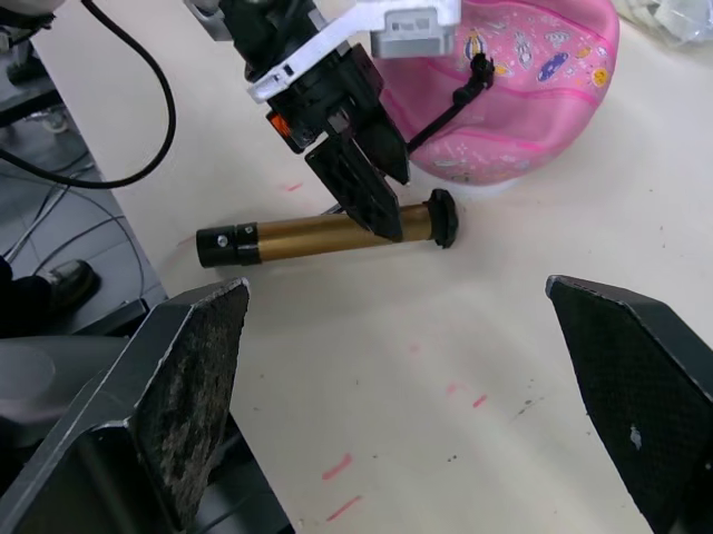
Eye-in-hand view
in the picture how much farther away the spot at pixel [683, 58] is than the spot at pixel [199, 344]
The distance from the camera to the spot at pixel [683, 58] exceeds that to the spot at pixel [199, 344] by 0.389 meters.

Give me the range from the camera to the spot at pixel [476, 55].
Judging by eye, the spot at pixel [476, 55] is 0.313 meters from the camera.

What is the distance between the spot at pixel [204, 435] and the spot at pixel [19, 431], measured point to point?
The Euclidean distance from the spot at pixel [204, 435] to the spot at pixel [19, 431] measures 0.414 meters.

How much more depth does the spot at pixel [496, 179] have than the spot at pixel [204, 435]?
The spot at pixel [496, 179] is farther from the camera than the spot at pixel [204, 435] by 0.245 meters.

